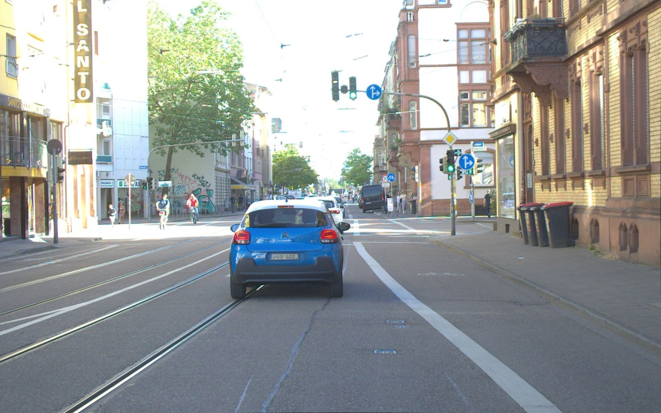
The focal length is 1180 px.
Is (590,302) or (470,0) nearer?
(590,302)

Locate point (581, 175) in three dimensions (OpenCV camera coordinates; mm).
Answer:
(6100, -650, 28367)

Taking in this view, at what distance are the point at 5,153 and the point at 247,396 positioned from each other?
114 feet

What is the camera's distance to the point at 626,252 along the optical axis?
2302 cm

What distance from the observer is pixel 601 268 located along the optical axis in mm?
21590

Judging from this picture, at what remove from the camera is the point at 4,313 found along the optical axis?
651 inches

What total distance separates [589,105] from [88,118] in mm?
32218

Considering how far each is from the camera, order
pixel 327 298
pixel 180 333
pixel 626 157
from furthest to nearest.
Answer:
pixel 626 157 → pixel 327 298 → pixel 180 333

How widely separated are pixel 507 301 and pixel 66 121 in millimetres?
36996

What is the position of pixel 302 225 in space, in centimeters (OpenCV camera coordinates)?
(-37, 33, 1696)

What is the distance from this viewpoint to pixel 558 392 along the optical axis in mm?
9229

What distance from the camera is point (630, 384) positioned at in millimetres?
9734

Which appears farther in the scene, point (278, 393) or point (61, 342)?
point (61, 342)

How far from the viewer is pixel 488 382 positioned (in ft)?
32.1

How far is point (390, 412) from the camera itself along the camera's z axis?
841 cm

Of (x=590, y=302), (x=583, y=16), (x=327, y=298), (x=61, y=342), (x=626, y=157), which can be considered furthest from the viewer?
(x=583, y=16)

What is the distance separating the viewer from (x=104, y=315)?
15.7m

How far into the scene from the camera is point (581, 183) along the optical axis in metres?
29.1

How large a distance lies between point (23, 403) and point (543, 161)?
28.4 m

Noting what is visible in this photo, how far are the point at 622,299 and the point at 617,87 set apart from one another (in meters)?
9.03

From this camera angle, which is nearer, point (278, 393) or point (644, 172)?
point (278, 393)

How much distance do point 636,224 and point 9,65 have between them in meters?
26.6

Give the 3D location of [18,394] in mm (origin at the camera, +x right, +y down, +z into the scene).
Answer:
(-2495, 1539, 9507)
